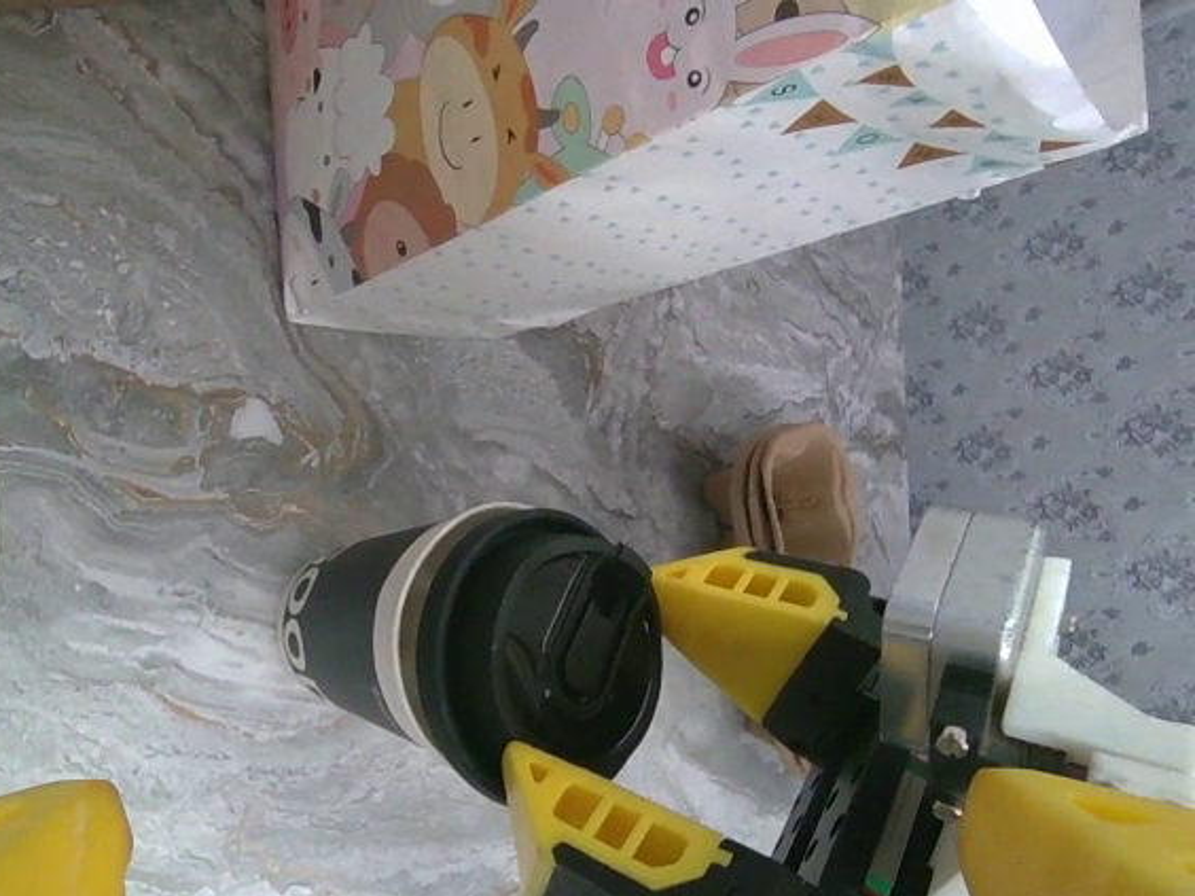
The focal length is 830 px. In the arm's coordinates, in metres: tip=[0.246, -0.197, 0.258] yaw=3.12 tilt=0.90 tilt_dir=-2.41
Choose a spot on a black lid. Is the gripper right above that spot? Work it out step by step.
Black lid: pixel (543, 608)
Spot straight below the gripper: (37, 682)
Error right in the image ≈ 0.099 m
Error up in the image ≈ 0.024 m
Image right, in the arm's axes = (cos(yaw), sin(yaw)) = (cos(3.12), sin(3.12)) = (-1.000, 0.022)
Image up, in the arm's axes = (-sin(yaw), cos(yaw)) = (-0.022, -1.000)
Move = error right × image right + error up × image up = 0.099 × (-1.000, 0.022) + 0.024 × (-0.022, -1.000) = (-0.100, -0.022) m
Target = tip + move = (0.246, -0.197) + (-0.100, -0.022) = (0.146, -0.219) m
Length of the move = √((-0.100)² + (-0.022)²) = 0.102 m
Lined up (within 0.02 m)? 0.102 ≥ 0.02, so no
